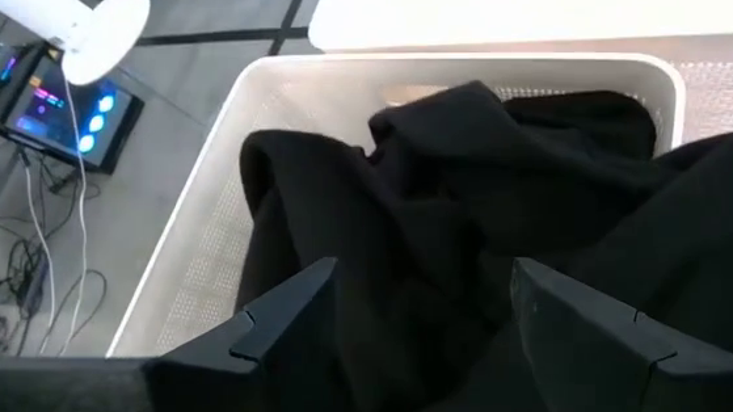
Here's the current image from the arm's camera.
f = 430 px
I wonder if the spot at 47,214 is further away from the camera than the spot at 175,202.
yes
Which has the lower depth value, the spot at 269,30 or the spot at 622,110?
the spot at 622,110
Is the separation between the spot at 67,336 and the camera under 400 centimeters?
yes
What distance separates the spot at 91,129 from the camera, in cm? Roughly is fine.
215 centimeters
